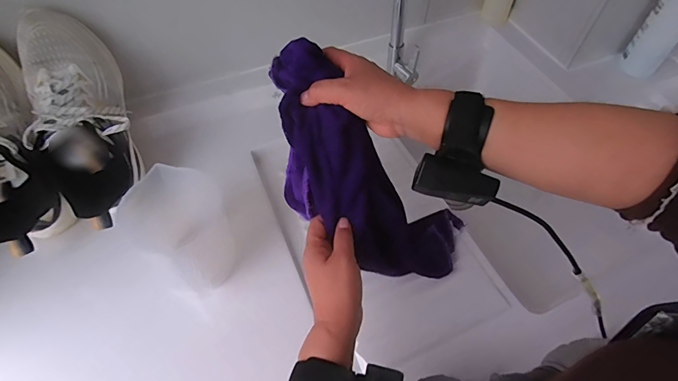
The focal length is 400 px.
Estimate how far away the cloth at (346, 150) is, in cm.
47.0
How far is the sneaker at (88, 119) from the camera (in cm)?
53.4
